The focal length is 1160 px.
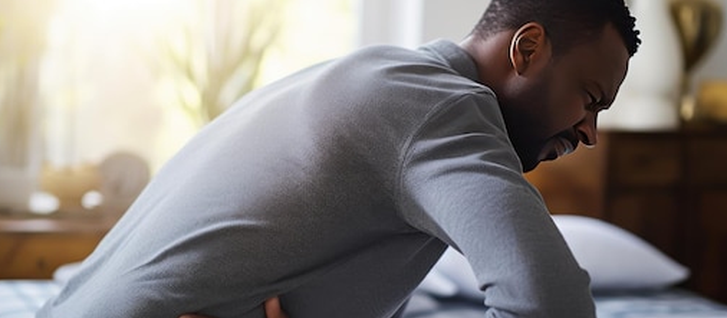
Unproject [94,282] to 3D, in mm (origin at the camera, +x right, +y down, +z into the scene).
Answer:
(-304, 140, 1310)

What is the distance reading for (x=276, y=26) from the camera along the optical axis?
3961 millimetres

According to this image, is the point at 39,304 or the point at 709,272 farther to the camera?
the point at 709,272

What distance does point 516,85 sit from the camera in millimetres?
1236

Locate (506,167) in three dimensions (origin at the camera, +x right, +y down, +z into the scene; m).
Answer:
(0.13, 0.01, 1.03)

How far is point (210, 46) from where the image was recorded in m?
3.92

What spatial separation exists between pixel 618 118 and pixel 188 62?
155 centimetres

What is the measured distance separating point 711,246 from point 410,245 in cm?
306

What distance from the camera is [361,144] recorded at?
3.67 feet

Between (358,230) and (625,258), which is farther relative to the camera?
(625,258)

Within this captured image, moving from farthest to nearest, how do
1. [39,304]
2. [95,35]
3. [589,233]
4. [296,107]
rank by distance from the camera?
1. [95,35]
2. [589,233]
3. [39,304]
4. [296,107]

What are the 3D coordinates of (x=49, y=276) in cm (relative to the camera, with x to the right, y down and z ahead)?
(-91, 34, 336)

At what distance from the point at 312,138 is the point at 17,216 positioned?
2.60 meters

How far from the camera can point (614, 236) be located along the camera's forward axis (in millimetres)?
3142

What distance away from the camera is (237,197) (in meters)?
1.19

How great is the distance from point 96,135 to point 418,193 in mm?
2996

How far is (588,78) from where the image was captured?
3.95ft

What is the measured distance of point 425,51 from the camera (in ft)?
4.18

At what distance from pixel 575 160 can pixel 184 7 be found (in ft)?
4.64

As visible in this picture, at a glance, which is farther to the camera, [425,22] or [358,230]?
[425,22]

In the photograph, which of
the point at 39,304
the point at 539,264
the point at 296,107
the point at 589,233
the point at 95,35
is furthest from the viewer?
the point at 95,35

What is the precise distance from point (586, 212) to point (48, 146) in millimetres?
1791

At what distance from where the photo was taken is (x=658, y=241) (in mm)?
3942
